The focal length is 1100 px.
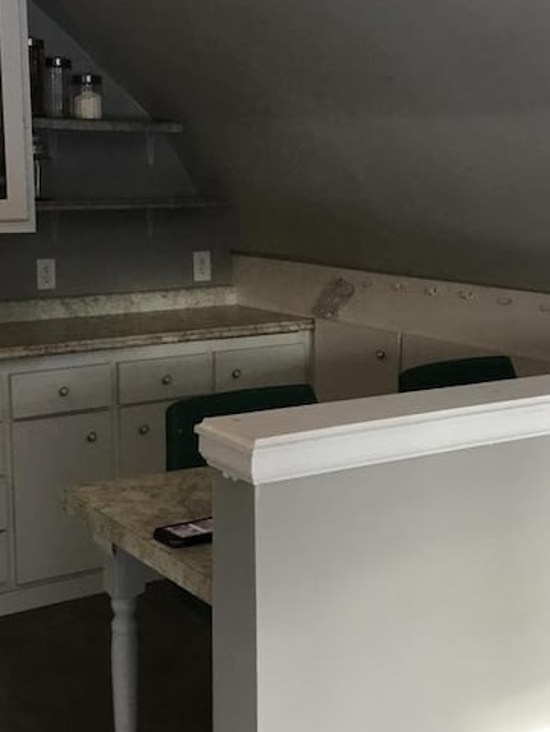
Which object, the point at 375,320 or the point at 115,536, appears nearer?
the point at 115,536

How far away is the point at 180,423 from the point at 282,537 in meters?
0.92

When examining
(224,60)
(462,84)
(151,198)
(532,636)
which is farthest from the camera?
(151,198)

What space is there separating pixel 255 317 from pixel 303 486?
269 centimetres

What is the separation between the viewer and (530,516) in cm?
170

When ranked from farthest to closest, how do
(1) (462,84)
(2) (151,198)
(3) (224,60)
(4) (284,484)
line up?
(2) (151,198)
(3) (224,60)
(1) (462,84)
(4) (284,484)

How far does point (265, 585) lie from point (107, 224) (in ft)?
9.39

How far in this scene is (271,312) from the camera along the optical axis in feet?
13.9

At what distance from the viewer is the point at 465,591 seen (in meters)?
1.65

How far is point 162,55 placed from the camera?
3527 millimetres

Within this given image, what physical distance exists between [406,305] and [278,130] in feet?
2.34

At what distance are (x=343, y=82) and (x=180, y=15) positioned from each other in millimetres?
592

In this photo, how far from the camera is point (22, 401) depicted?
11.4 ft

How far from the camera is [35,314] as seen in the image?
399 cm

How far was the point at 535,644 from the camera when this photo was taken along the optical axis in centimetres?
175

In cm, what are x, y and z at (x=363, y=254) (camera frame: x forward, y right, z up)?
(371, 30, 38)

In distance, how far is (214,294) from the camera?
442 cm

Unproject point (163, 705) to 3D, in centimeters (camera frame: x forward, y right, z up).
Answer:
(297, -30, -91)

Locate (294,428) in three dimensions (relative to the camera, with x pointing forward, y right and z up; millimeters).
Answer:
(1454, 26, -82)

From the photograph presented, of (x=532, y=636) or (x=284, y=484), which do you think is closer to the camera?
(x=284, y=484)

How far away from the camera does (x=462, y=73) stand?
100.0 inches

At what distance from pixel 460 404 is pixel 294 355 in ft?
8.14
